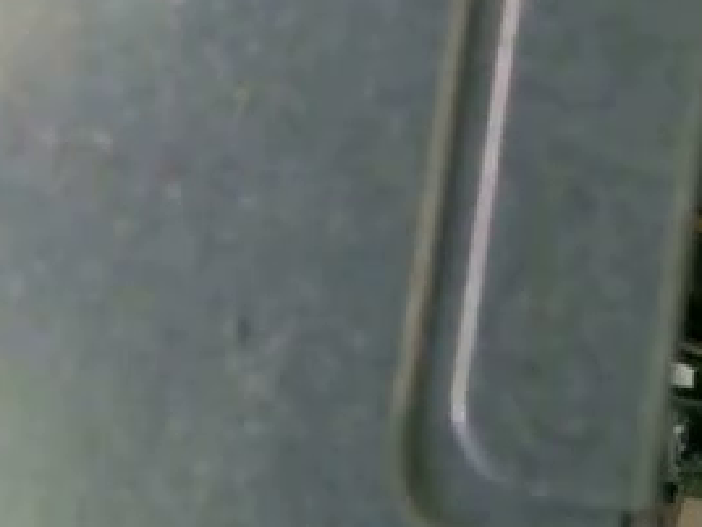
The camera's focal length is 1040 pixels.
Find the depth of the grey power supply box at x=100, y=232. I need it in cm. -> 3.1
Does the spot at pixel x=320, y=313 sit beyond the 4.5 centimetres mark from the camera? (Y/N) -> N
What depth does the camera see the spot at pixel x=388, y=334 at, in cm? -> 3.2
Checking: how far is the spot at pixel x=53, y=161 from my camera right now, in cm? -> 3.1
